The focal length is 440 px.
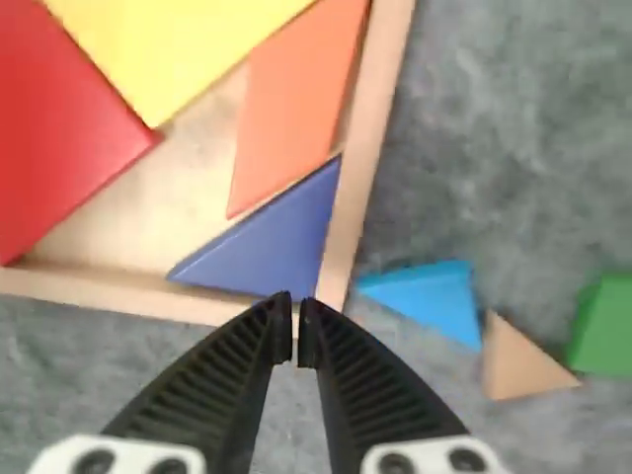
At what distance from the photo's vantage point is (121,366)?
16.5 centimetres

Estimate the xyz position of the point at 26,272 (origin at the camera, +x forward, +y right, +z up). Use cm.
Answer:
(14.3, -9.6, -1.1)

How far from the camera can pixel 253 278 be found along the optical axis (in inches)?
5.53

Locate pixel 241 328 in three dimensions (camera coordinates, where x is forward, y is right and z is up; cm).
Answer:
(10.7, -2.0, -2.2)

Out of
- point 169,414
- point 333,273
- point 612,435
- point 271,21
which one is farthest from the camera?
point 612,435

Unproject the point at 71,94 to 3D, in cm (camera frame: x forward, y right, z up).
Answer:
(12.0, -6.8, 3.8)

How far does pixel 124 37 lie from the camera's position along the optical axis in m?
0.114

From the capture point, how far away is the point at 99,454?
0.072m

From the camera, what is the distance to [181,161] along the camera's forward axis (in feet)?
0.435

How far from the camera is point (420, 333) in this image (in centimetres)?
15.6

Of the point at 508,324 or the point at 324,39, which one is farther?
the point at 508,324

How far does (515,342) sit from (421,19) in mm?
104

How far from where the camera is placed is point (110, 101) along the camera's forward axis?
12.0 centimetres

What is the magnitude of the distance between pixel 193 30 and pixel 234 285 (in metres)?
0.074

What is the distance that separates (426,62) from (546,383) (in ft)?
0.376

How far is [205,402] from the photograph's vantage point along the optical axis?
3.38 inches

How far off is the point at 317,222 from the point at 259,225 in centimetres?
1.7

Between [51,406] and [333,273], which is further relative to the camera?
[51,406]

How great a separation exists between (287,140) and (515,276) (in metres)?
0.086

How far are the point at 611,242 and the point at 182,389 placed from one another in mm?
132

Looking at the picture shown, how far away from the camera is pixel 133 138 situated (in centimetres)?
12.4

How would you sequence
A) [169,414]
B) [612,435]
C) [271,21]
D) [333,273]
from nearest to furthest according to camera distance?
[169,414]
[271,21]
[333,273]
[612,435]

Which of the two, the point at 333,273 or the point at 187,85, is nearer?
the point at 187,85
